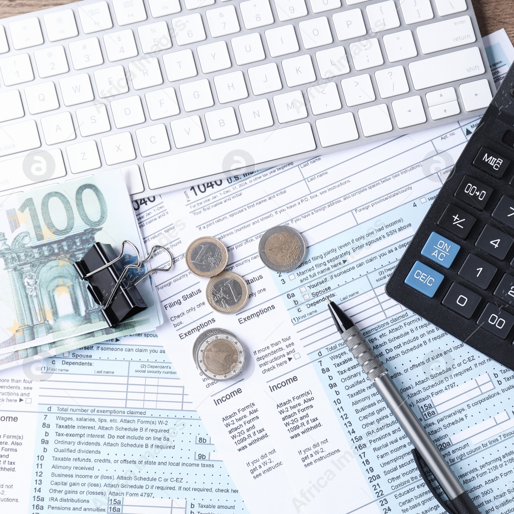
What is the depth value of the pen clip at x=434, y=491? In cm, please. 32.8 centimeters
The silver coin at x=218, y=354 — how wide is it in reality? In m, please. 0.024 meters
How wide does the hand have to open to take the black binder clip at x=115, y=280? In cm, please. 3.7 centimeters
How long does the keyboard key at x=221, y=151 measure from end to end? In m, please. 0.085 meters
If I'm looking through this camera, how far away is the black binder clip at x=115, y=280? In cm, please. 33.1 centimeters
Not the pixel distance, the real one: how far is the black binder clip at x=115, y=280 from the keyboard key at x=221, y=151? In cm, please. 8.2 centimeters
